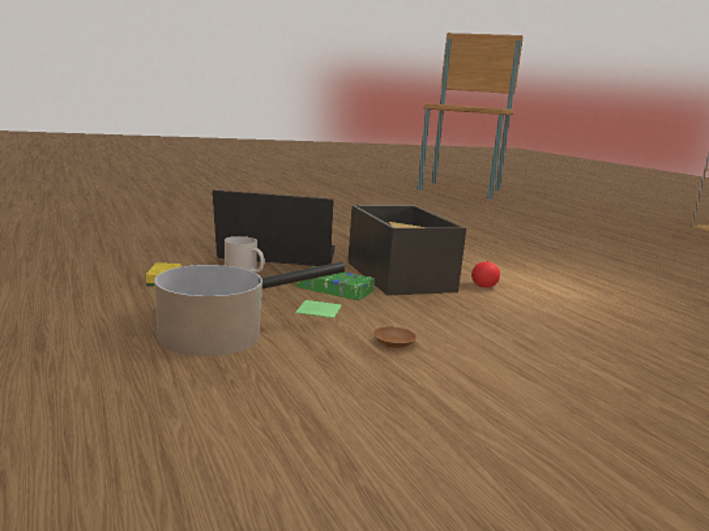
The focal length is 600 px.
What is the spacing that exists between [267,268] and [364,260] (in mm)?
270

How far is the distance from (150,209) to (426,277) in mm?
1265

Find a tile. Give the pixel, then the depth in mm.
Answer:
(319, 308), 1353 mm

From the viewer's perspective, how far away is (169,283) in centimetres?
117.6

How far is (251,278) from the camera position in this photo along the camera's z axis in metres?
1.204

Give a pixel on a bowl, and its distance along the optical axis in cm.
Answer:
[394, 337], 121.7 cm

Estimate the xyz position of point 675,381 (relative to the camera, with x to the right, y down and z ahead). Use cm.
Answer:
(59.5, 21.6, 112.3)

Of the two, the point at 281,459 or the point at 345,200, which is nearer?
the point at 281,459

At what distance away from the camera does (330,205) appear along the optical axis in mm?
1597

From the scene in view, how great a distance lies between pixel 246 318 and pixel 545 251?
132.0cm

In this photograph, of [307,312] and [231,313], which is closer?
[231,313]

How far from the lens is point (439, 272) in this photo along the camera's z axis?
1519mm

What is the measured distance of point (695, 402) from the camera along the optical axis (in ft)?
3.431

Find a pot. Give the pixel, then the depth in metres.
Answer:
[217, 315], 1.056 metres

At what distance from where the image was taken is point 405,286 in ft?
4.912

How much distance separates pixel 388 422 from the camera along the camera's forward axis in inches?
35.50

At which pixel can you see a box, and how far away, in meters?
(341, 285), 1.442 meters

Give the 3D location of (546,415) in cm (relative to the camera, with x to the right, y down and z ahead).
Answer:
(30.6, 23.9, 96.0)

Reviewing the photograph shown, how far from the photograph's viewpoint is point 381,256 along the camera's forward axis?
1511mm

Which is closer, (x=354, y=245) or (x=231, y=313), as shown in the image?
(x=231, y=313)

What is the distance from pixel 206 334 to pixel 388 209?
82.4 centimetres
